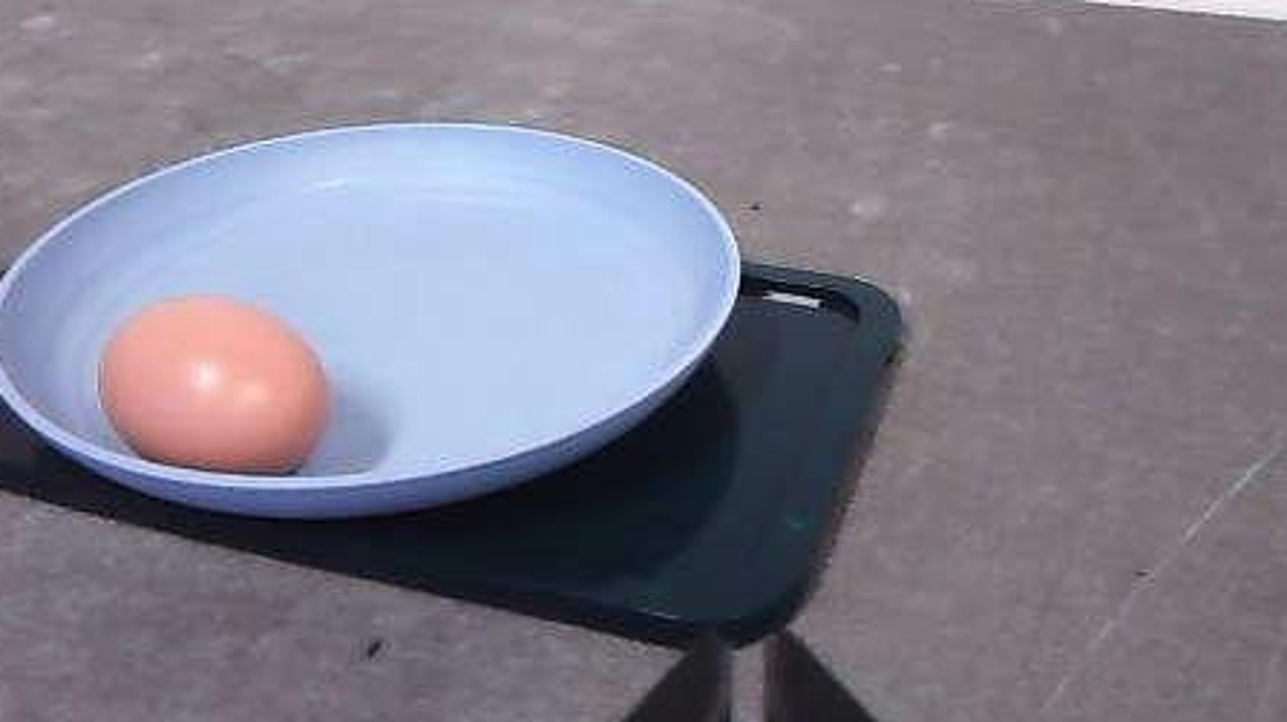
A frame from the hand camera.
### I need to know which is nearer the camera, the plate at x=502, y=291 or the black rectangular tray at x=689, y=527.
the black rectangular tray

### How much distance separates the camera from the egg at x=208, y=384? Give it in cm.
around 29.6 centimetres

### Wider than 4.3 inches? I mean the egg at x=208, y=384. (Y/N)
N

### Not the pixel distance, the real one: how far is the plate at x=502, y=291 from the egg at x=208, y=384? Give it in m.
around 0.114 metres

